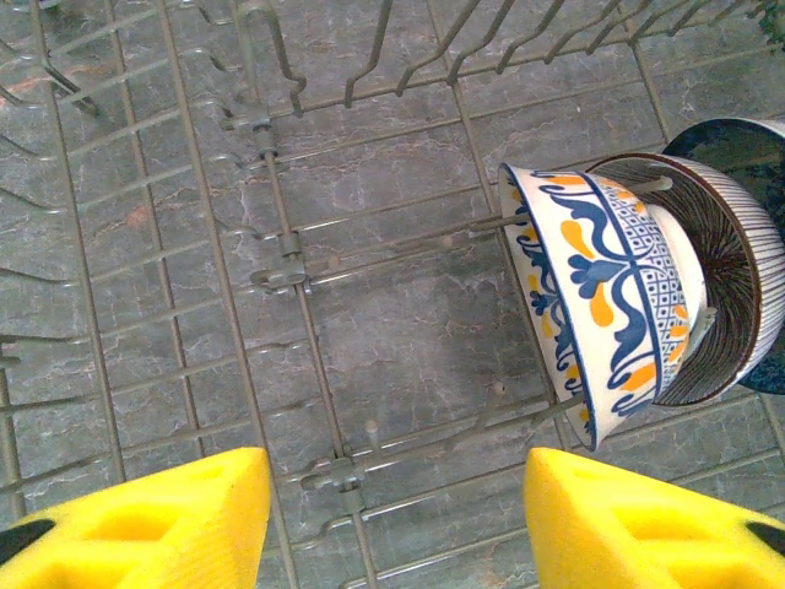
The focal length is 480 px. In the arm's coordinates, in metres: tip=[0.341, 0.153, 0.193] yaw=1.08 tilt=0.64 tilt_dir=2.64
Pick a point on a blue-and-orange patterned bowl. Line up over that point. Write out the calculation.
Blue-and-orange patterned bowl: pixel (595, 266)
Going straight down, the gripper lands at: (394, 414)
Error right in the picture ≈ 0.063 m
Error up in the picture ≈ 0.053 m
Picture right, in the arm's axes = (cos(yaw), sin(yaw)) = (cos(1.08), sin(1.08)) = (0.471, 0.882)
Picture up, in the arm's axes = (-sin(yaw), cos(yaw)) = (-0.882, 0.471)
Move = error right · picture right + error up · picture up = 0.063 · (0.471, 0.882) + 0.053 · (-0.882, 0.471) = (-0.017, 0.081) m
New position = tip + move = (0.341, 0.153) + (-0.017, 0.081) = (0.324, 0.234) m
Length of the move = √((-0.017)² + 0.081²) = 0.083 m
Already lined up (within 0.02 m)? 0.083 ≥ 0.02, so no
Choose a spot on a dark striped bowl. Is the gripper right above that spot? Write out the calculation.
Dark striped bowl: pixel (734, 238)
Going straight down, the gripper lands at: (394, 414)
Error right in the picture ≈ 0.119 m
Error up in the picture ≈ 0.067 m
Picture right, in the arm's axes = (cos(yaw), sin(yaw)) = (cos(1.08), sin(1.08)) = (0.471, 0.882)
Picture up, in the arm's axes = (-sin(yaw), cos(yaw)) = (-0.882, 0.471)
Move = error right · picture right + error up · picture up = 0.119 · (0.471, 0.882) + 0.067 · (-0.882, 0.471) = (-0.003, 0.137) m
New position = tip + move = (0.341, 0.153) + (-0.003, 0.137) = (0.338, 0.290) m
Length of the move = √((-0.003)² + 0.137²) = 0.137 m
Lined up (within 0.02 m)? 0.137 ≥ 0.02, so no
